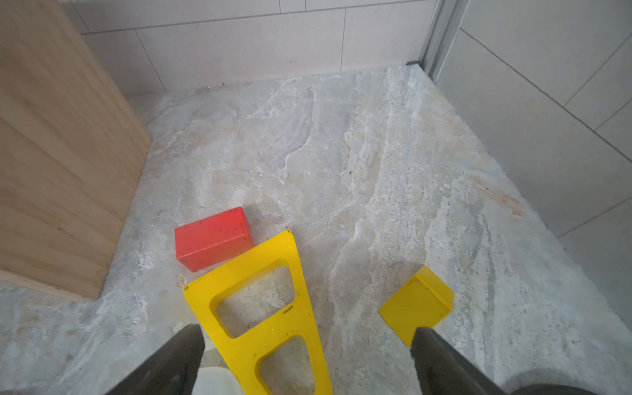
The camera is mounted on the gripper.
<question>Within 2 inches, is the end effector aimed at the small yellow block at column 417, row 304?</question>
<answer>no</answer>
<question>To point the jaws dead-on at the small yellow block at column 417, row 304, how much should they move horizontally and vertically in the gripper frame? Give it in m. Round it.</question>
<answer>It's 0.08 meters to the right and 0.04 meters down.</answer>
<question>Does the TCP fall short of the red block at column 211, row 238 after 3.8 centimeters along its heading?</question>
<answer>yes</answer>
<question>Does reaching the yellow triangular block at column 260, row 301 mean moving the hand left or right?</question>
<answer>Should be left.</answer>
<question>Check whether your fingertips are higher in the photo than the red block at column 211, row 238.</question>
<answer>No.</answer>
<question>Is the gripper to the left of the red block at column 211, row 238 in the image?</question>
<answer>no</answer>
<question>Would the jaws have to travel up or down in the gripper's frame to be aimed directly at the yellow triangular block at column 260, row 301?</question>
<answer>Shift down.</answer>
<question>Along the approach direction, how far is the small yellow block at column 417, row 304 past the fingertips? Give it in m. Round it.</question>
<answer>The small yellow block at column 417, row 304: 0.05 meters.</answer>
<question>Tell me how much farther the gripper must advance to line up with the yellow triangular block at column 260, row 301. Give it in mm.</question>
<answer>70 millimeters in the pointing direction.</answer>
